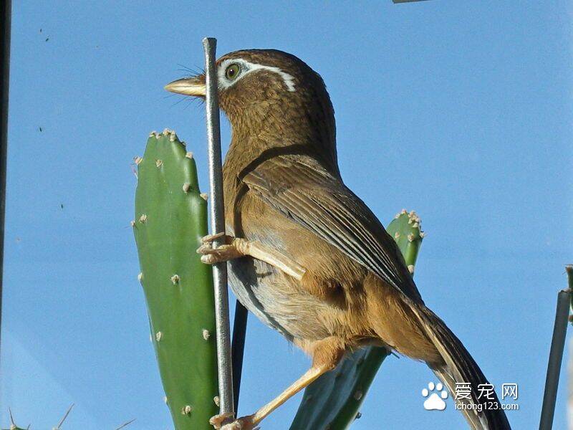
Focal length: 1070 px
Q1. For my lab report, what is the width of the vertical perch rod @ (217, 226)? (Unit: mm) Digits only.
A1. 4

Q2. How far is the vertical perch rod @ (217, 226) from where the picture was taken? (Unit: mm) Digits only.
A2. 388

